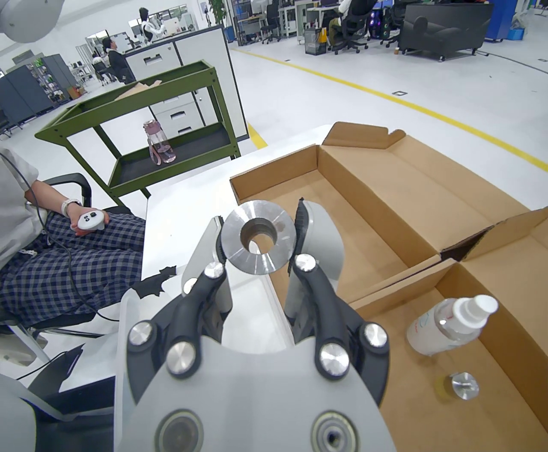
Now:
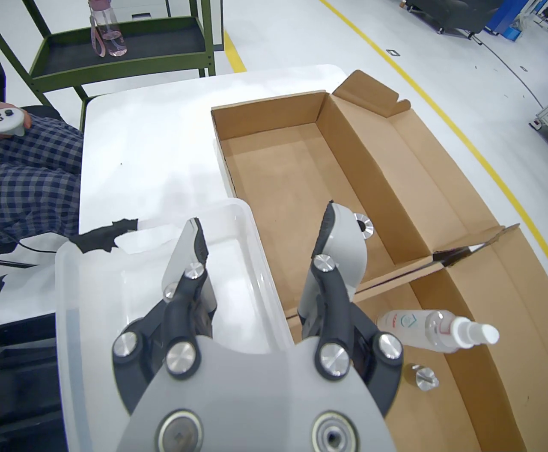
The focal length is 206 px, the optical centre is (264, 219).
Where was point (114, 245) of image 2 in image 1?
[161, 290]
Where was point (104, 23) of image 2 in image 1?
[157, 141]
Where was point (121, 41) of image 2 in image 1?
[171, 151]
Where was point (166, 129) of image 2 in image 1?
[202, 203]
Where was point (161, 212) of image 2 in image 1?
hidden
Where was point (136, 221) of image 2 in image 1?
[175, 267]
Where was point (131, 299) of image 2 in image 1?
hidden
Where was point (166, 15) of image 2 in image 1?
[202, 125]
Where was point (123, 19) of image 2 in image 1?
[171, 136]
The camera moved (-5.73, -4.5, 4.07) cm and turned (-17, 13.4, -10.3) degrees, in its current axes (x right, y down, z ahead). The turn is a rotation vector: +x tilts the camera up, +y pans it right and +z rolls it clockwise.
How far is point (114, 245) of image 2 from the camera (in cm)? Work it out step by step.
In image 1: (161, 290)
Lens distortion: small
Without the rotation = (161, 290) rotated by (17, -13.4, 10.3) degrees = (91, 206)
Disparity in y = 206 - 245 = -39 px
Pixels from centre = 206 - 219 = -13 px
Depth = (focal length · move down - pixels from centre · move ahead) / disparity = (206 · (-4.5) - (-13) · 4.07) / (-39) = (-927 - (-52.91)) / (-39) = -874.09 / (-39) = 22.4 cm
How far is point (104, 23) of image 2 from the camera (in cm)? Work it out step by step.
In image 1: (157, 141)
Lens distortion: too large to triangulate
Depth by eye ≈ 68.3 cm
